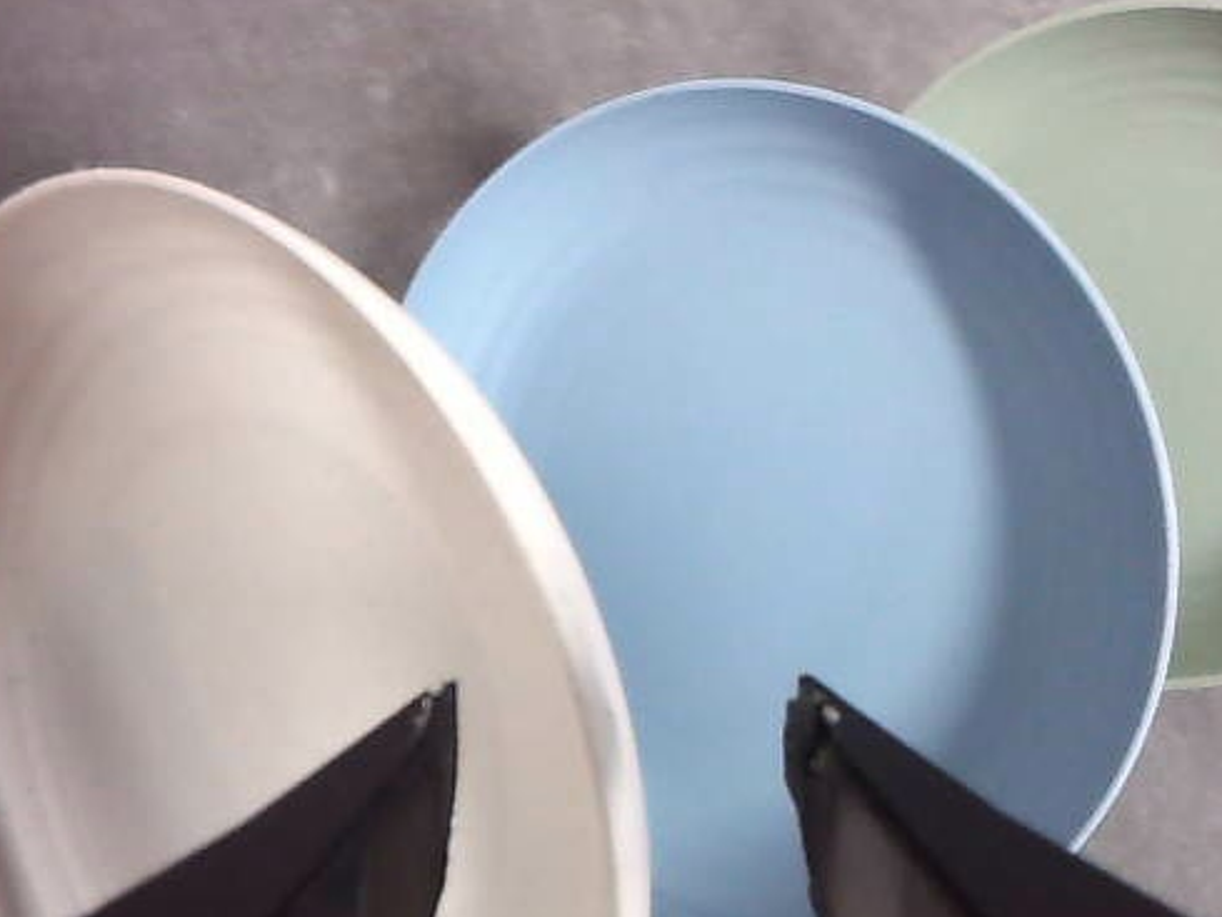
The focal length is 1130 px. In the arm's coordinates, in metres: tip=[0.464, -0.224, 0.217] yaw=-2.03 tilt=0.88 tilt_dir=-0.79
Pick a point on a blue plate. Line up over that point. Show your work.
Blue plate: pixel (808, 463)
Where the gripper would land: (626, 718)
Offset right in the image ≈ 0.080 m
Offset up in the image ≈ 0.090 m
Image right, in the arm's axes = (cos(yaw), sin(yaw)) = (cos(-2.03), sin(-2.03)) = (-0.443, -0.896)
Image up, in the arm's axes = (-sin(yaw), cos(yaw)) = (0.896, -0.443)
Move = offset right · image right + offset up · image up = 0.080 · (-0.443, -0.896) + 0.090 · (0.896, -0.443) = (0.045, -0.112) m
New position = tip + move = (0.464, -0.224) + (0.045, -0.112) = (0.509, -0.336) m
Length of the move = √(0.045² + (-0.112)²) = 0.121 m
Lined up already (within 0.02 m)? 0.121 ≥ 0.02, so no
